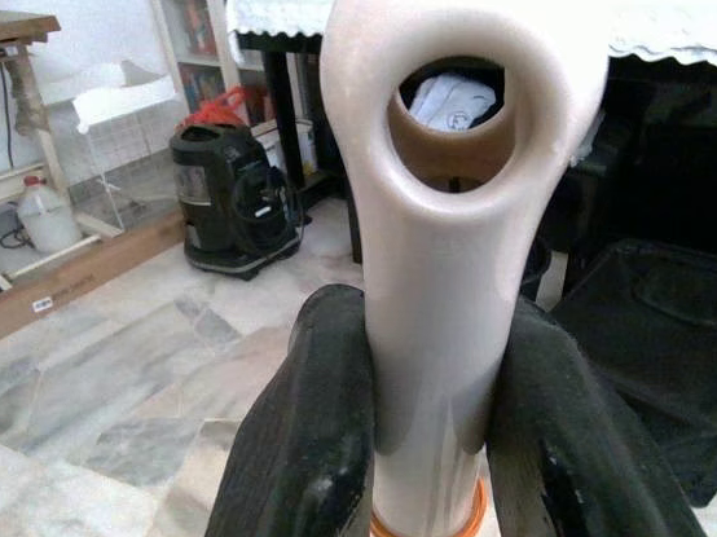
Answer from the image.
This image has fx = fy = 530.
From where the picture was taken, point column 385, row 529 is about 10 centimetres away.
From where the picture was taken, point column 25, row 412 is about 116 centimetres away.
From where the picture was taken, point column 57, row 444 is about 108 centimetres away.
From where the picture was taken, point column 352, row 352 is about 7 centimetres away.
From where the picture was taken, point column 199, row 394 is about 116 centimetres away.
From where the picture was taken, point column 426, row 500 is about 9 centimetres away.
